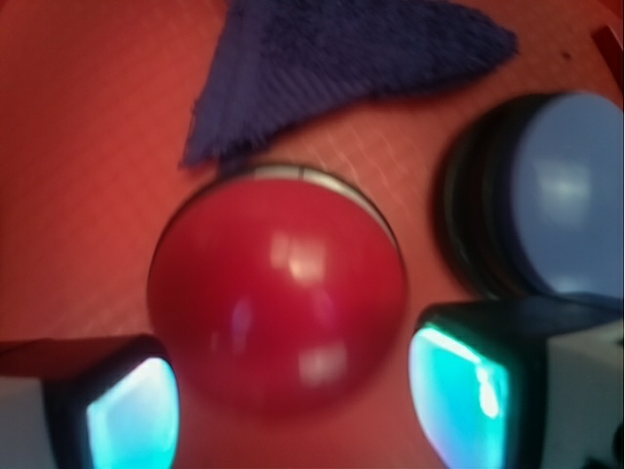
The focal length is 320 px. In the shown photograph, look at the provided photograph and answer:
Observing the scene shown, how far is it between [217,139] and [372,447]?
5.01 inches

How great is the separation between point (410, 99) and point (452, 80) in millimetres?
16

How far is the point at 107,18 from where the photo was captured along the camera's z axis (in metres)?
0.114

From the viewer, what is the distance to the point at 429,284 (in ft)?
0.398

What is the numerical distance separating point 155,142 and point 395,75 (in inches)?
3.43

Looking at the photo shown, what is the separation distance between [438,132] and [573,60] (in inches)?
3.07

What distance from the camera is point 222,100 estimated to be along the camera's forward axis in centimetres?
10.6

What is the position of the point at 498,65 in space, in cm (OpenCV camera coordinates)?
(7.1, -6.1, 10.6)

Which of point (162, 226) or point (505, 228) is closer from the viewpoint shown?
point (505, 228)

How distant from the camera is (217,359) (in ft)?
0.285

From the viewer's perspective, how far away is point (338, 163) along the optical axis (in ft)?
0.392

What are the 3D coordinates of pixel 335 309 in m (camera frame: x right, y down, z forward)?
(0.010, 0.019, 0.087)

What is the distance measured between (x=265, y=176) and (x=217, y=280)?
32mm

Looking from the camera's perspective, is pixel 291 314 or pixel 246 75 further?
pixel 246 75

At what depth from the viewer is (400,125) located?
0.397 feet

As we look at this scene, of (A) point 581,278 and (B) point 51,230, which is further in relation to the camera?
(B) point 51,230

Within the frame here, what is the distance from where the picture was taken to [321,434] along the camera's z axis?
0.120m

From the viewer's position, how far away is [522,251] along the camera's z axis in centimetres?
8.9

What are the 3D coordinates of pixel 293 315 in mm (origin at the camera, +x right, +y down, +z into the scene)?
(-1, 20, 85)

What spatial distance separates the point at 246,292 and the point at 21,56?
0.131 metres

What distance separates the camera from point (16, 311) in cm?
11.3
